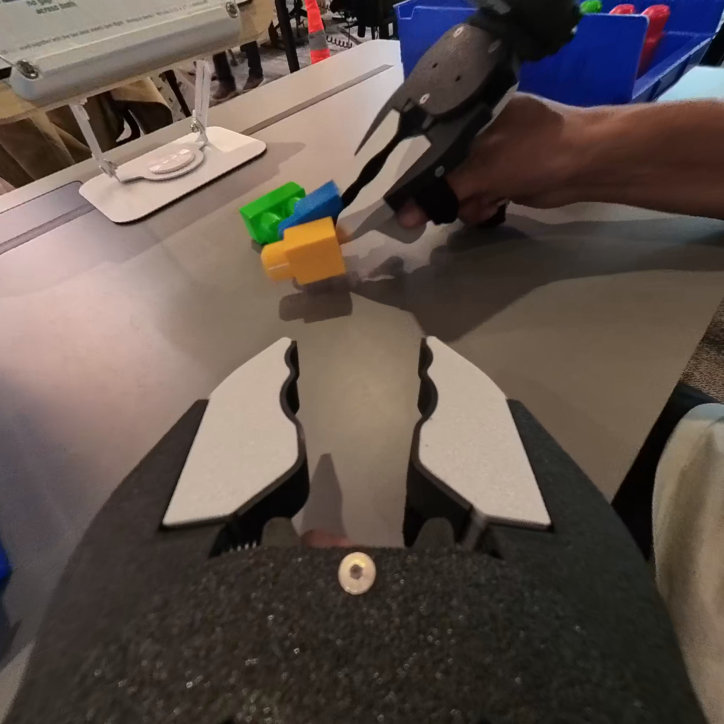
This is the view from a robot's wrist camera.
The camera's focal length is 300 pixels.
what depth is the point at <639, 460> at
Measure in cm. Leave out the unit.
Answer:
29.3
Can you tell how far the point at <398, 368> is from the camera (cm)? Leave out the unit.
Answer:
20.8
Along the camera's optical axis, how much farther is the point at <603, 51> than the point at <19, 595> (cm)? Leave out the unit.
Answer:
10.8
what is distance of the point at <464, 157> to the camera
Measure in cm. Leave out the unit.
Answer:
18.0
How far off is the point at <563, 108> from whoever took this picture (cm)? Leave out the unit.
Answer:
19.4
